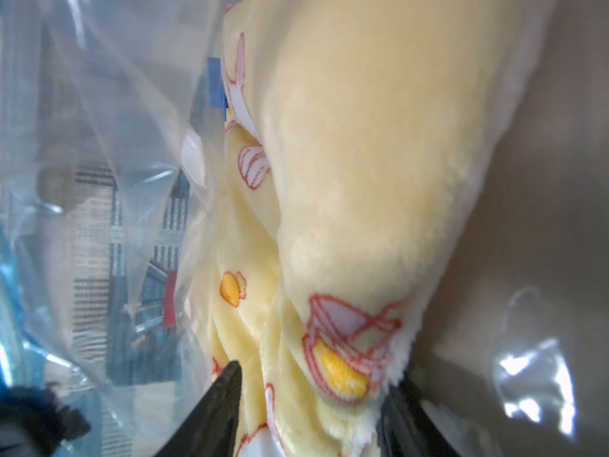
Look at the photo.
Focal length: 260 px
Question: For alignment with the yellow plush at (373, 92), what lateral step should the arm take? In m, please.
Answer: Right 0.014 meters

